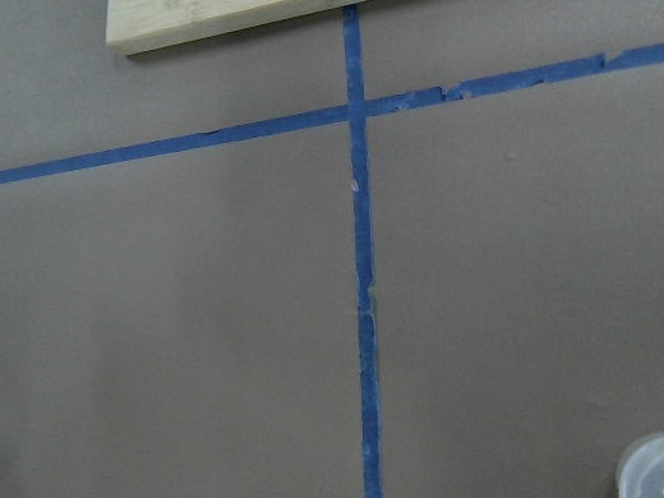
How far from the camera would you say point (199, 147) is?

371 mm

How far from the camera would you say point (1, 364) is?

393 mm

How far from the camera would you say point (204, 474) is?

331 mm

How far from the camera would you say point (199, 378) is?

343 mm

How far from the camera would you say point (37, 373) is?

382 mm

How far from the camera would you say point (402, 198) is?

323 mm

